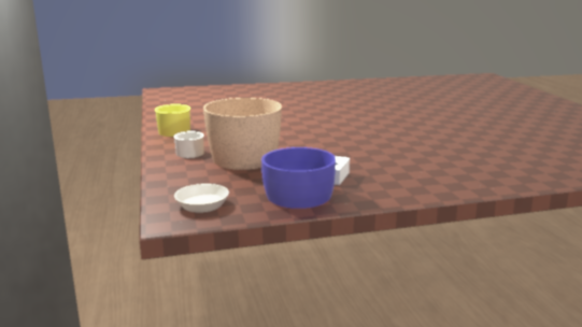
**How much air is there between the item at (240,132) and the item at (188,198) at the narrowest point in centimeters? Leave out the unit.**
10.7

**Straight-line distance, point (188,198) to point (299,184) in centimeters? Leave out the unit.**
16.6

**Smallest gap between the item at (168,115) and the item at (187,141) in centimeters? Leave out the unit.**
8.6

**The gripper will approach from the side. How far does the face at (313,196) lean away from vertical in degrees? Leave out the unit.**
10

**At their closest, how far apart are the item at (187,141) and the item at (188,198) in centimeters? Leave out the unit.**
17.5

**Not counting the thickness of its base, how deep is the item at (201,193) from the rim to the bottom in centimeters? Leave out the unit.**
1.3

